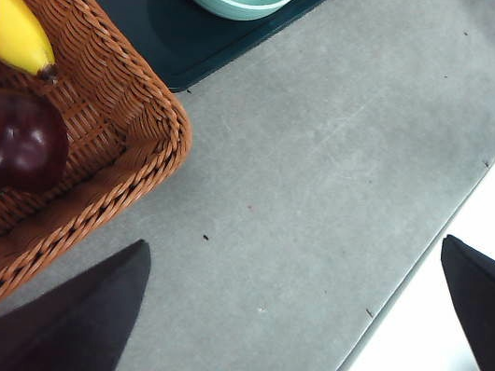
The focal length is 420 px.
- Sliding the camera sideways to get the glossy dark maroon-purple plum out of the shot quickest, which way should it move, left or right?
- Right.
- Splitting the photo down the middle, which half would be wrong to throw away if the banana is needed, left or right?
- Left.
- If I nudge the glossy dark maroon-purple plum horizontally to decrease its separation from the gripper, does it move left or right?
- Right.
